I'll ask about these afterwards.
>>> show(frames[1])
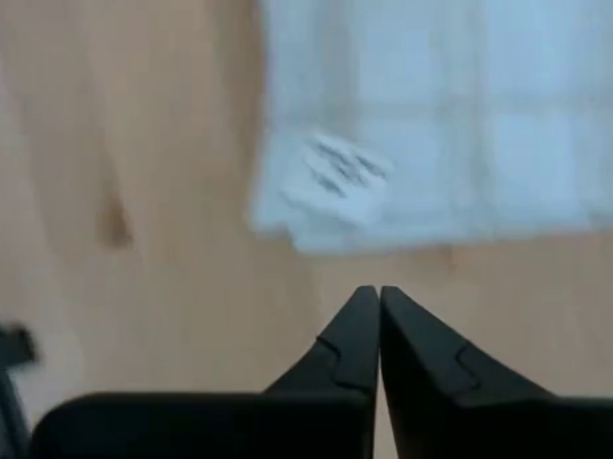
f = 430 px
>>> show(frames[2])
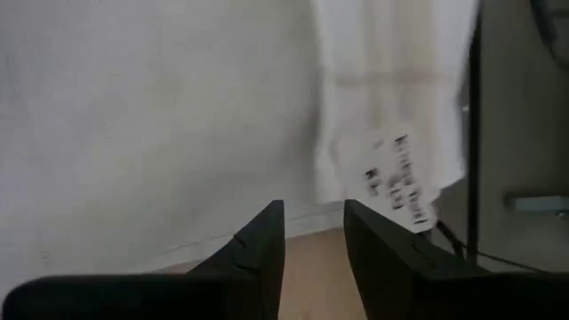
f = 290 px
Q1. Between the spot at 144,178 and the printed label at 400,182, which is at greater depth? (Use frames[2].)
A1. The printed label at 400,182.

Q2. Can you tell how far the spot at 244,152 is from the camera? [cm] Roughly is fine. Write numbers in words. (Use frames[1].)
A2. Twenty-three centimetres.

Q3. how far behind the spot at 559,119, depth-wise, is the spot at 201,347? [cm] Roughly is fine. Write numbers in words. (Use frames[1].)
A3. Five centimetres.

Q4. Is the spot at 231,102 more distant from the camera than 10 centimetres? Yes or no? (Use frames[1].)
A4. Yes.

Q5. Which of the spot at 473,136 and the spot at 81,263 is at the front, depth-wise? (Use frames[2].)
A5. The spot at 81,263.

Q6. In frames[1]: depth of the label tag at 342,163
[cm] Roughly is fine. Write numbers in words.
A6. Twenty-two centimetres.

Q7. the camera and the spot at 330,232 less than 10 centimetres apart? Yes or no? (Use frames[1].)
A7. No.

